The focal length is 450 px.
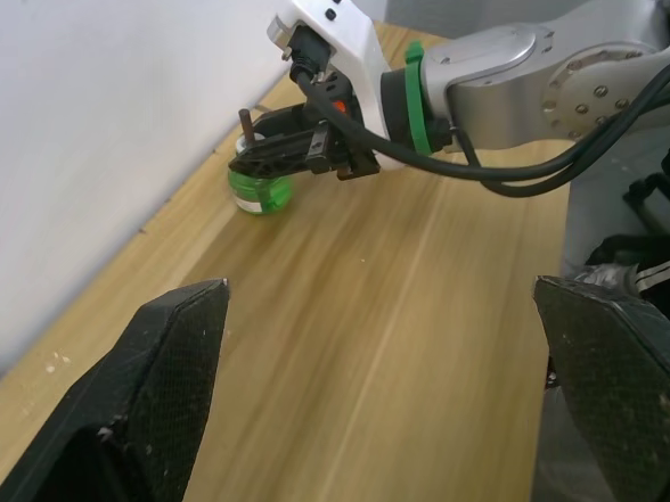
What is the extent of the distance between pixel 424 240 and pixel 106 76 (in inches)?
9.16

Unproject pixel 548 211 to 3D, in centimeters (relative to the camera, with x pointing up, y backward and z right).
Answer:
(3.2, -34.9, 16.9)

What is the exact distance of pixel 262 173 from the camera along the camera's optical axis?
30.2 centimetres

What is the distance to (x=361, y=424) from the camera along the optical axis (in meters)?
0.248

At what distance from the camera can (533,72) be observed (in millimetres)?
209

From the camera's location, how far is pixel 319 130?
264 mm

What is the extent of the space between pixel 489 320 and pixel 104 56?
0.285 m

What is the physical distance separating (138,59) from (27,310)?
0.558ft

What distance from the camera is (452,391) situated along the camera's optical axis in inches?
10.22

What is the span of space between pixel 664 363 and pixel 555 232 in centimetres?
30.1

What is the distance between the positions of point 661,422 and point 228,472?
0.726ft

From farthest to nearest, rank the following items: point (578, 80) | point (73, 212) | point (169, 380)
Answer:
point (73, 212)
point (578, 80)
point (169, 380)

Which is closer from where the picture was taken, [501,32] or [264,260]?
[501,32]

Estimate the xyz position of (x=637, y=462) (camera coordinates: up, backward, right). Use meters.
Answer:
(-0.033, -0.067, 0.047)

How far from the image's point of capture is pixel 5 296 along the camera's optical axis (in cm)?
25.4

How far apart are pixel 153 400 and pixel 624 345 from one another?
0.240ft

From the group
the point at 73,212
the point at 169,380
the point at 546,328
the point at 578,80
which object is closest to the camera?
the point at 169,380

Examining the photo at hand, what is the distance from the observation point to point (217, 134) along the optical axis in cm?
39.7

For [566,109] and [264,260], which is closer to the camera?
[566,109]

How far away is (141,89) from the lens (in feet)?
0.980

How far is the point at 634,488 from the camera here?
67 mm

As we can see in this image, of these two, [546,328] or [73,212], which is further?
[73,212]

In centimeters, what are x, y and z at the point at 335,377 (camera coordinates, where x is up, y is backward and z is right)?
(-7.5, -26.6, 0.0)
